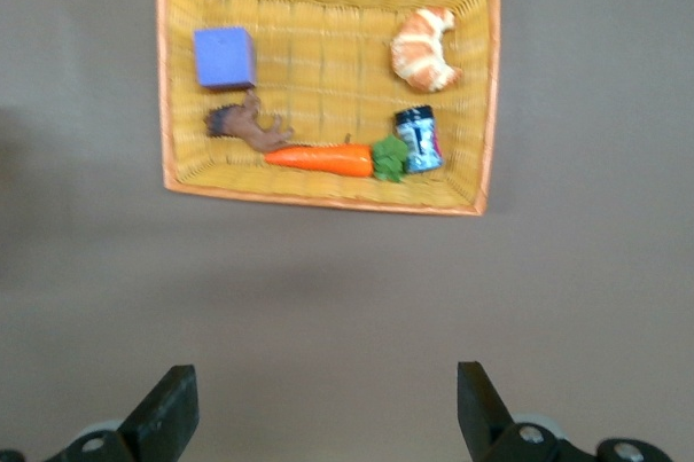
my fingertips and the croissant at (418,62): how far apart?
(1) 44cm
(2) 87cm
1
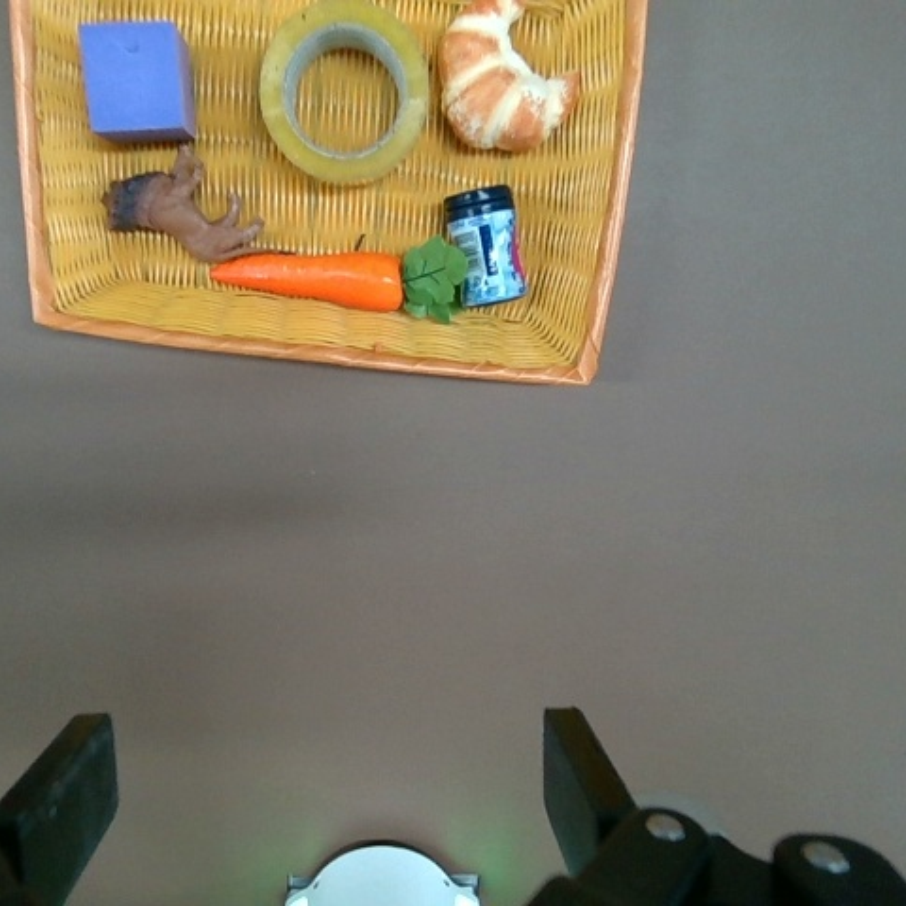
my fingertips and the croissant: how far apart?
(1) 21cm
(2) 30cm
(3) 44cm
3
